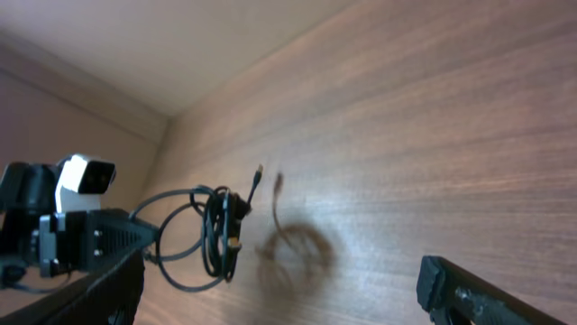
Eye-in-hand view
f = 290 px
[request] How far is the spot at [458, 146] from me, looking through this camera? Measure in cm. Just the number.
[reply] 29.8
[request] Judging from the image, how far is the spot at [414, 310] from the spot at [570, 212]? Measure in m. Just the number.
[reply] 0.145
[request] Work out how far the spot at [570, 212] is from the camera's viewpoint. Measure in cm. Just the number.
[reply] 21.9
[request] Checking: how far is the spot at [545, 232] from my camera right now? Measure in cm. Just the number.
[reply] 22.3
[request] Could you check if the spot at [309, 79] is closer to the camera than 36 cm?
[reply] no
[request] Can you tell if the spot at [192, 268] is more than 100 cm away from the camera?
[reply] no
